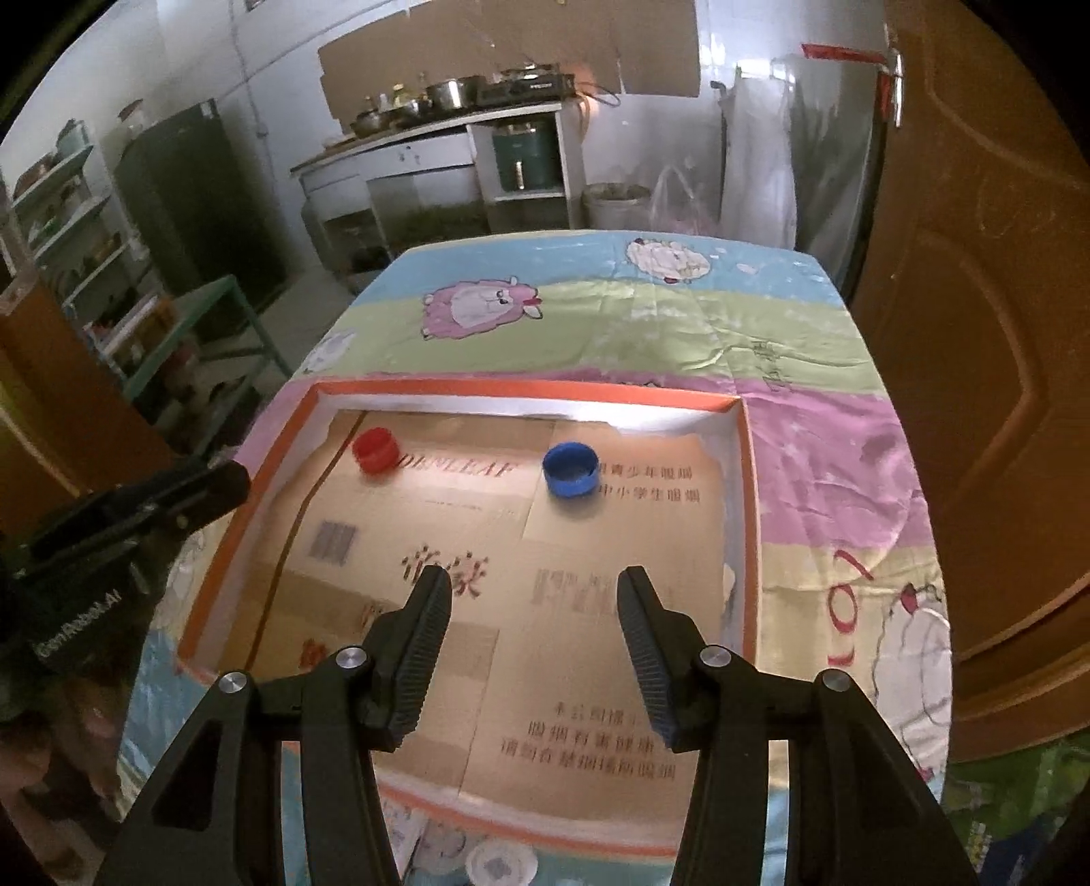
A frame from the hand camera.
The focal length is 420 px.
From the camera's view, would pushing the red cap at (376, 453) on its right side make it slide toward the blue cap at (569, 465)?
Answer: no
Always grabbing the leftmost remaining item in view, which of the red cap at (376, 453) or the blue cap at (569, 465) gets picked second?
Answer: the blue cap
